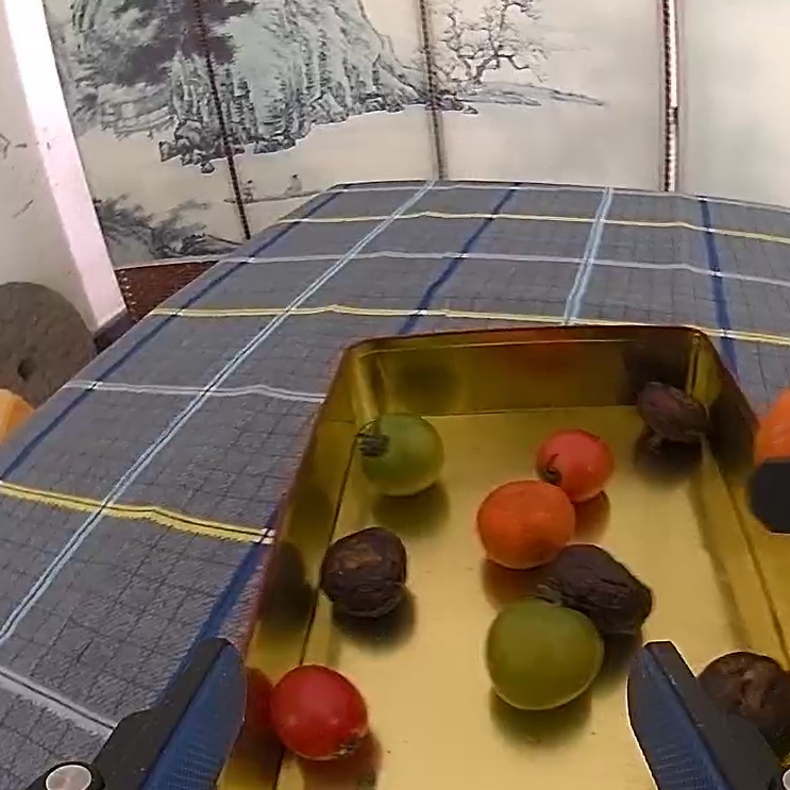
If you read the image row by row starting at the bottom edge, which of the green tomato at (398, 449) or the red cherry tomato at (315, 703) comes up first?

the red cherry tomato

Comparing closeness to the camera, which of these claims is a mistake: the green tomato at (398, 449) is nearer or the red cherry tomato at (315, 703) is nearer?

the green tomato is nearer

